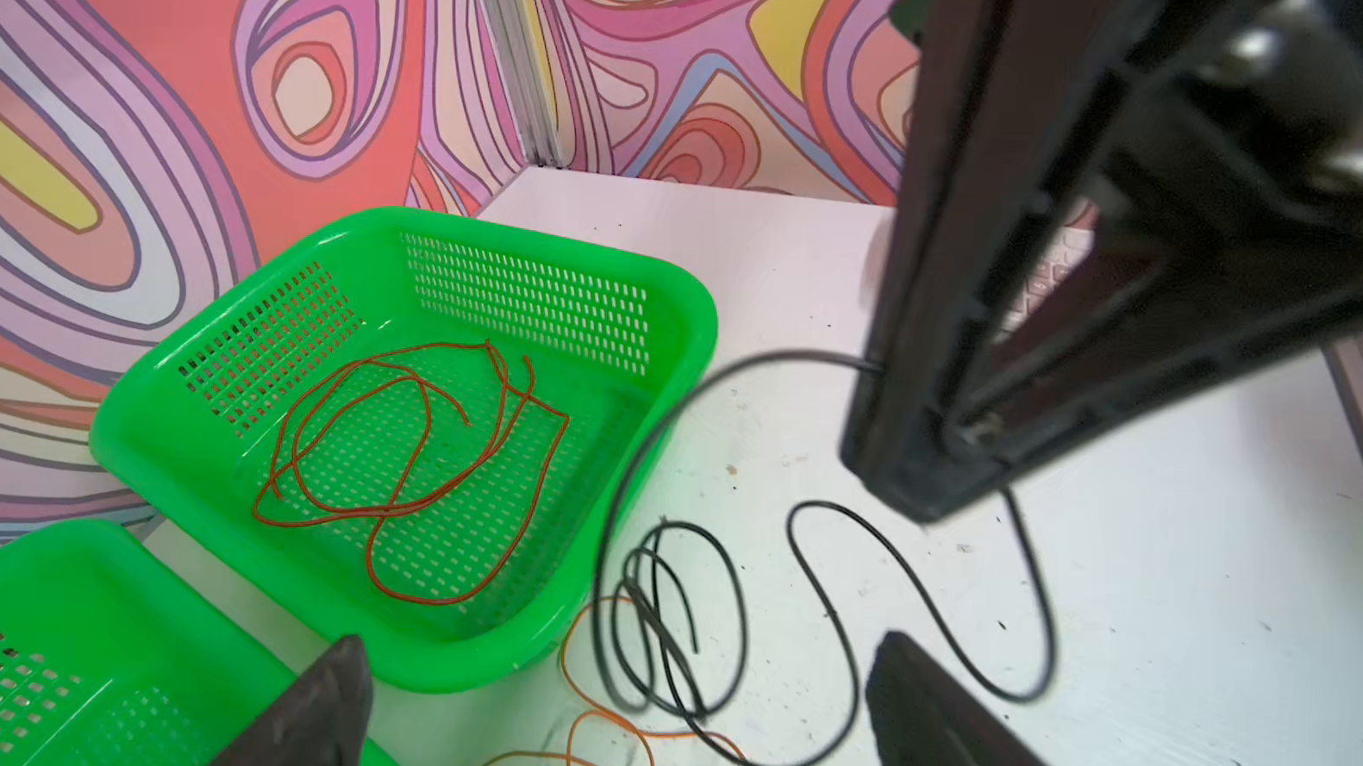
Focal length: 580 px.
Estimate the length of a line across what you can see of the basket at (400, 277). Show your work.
True span ≈ 26.6 cm
Edges: (273, 597), (543, 235)
Span in the image = √((543 - 273)² + (597 - 235)²) = 452 px
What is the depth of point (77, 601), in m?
0.324
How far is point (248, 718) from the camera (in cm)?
24.6
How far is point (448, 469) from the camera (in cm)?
41.7
